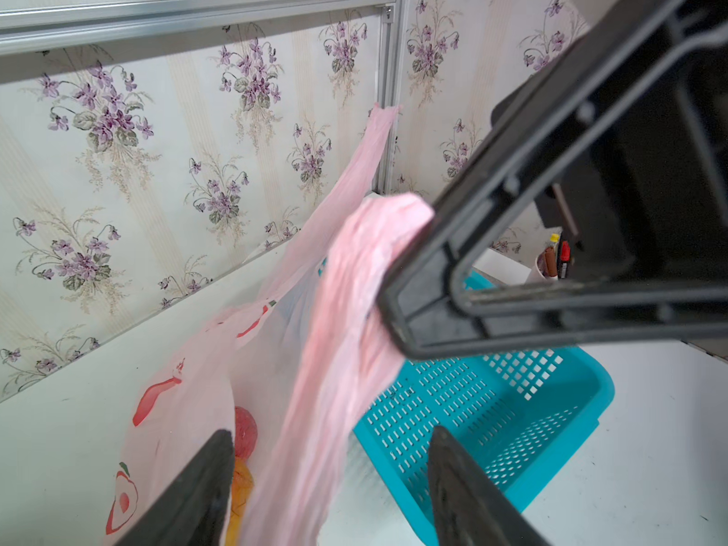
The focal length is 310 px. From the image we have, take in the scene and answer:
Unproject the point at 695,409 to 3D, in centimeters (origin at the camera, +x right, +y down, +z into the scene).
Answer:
(42.9, 16.7, 45.1)

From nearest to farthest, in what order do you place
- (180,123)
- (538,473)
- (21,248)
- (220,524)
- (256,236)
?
1. (220,524)
2. (538,473)
3. (21,248)
4. (180,123)
5. (256,236)

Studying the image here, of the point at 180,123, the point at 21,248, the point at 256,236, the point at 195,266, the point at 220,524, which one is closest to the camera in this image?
the point at 220,524

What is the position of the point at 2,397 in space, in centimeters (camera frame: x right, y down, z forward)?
(-52.4, 17.0, 39.1)

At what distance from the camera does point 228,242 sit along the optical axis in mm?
594

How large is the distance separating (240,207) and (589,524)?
2.127 feet

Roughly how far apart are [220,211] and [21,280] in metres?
0.291

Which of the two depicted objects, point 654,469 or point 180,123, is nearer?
point 654,469

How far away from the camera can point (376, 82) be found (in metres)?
0.708

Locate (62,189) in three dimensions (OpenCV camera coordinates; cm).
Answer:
(-39.6, -10.3, 36.1)

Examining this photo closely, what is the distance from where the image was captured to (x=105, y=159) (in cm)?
38.5

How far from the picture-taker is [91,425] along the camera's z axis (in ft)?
1.207

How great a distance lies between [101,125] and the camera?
36.7cm

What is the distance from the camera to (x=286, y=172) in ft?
2.088

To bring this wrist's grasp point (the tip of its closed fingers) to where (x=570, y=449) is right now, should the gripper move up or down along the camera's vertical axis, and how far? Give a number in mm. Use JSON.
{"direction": "down", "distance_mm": 99}

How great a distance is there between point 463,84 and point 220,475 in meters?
0.725

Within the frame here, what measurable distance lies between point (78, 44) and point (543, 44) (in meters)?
0.656

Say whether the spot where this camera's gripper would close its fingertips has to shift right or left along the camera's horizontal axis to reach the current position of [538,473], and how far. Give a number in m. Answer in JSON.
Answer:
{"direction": "right", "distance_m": 0.157}

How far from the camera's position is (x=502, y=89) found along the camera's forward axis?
0.597 meters

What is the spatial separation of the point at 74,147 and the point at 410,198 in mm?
492

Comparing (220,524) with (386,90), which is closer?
(220,524)

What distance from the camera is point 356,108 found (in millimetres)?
703

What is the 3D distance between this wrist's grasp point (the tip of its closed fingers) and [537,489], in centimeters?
26.2

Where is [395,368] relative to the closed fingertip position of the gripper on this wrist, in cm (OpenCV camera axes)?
(1.8, -2.7, -1.6)

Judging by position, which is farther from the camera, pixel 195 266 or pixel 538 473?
pixel 195 266

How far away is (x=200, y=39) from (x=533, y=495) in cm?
63.4

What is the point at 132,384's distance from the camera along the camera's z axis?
0.411 meters
